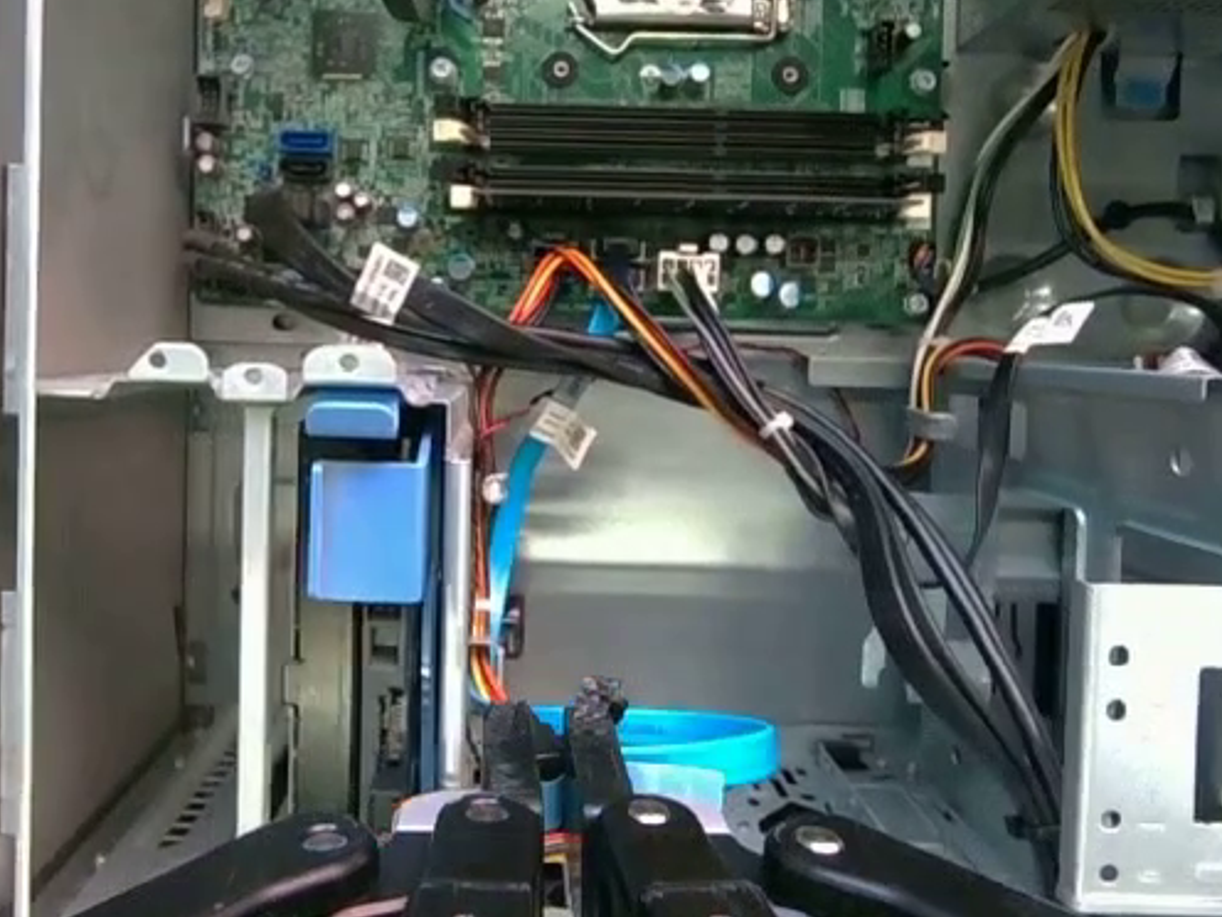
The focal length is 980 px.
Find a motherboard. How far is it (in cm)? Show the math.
Location: (607, 6)
Opposite edges: (201, 24), (940, 44)
Apparent size = √((940 − 201)² + (44 − 24)²) = 739 px
Real size ≈ 24.2 cm
Depth = focal length × real size ÷ apparent size = 980 × 24.2 ÷ 739 = 32.1 cm
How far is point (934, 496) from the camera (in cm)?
28.8
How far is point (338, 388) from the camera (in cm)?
18.5
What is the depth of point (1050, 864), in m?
0.201
